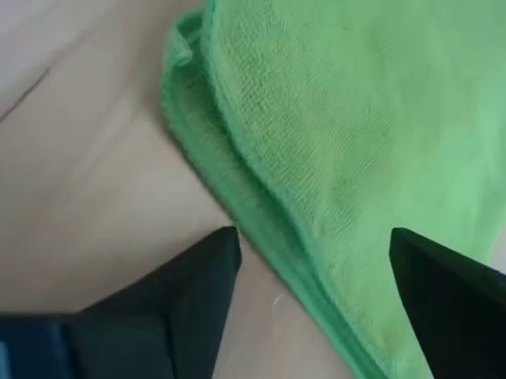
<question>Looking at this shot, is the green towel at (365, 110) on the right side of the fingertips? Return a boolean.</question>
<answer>True</answer>
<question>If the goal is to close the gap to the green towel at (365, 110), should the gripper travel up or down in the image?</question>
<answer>Up</answer>
